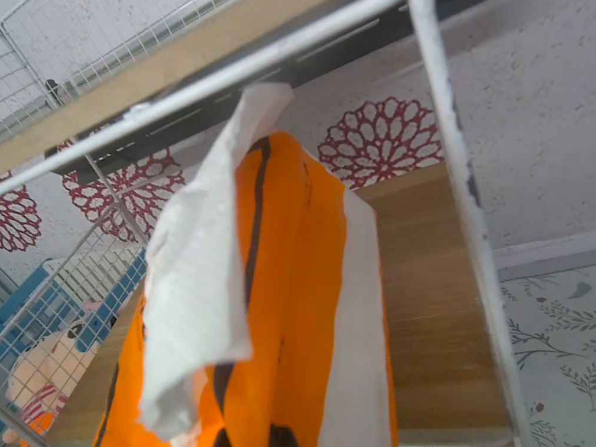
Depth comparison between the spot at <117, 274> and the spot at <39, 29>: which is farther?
The spot at <117, 274>.
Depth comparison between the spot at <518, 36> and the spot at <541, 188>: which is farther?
The spot at <541, 188>.
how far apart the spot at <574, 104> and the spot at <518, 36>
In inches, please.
3.8 inches.
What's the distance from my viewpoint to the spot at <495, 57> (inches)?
17.2 inches.
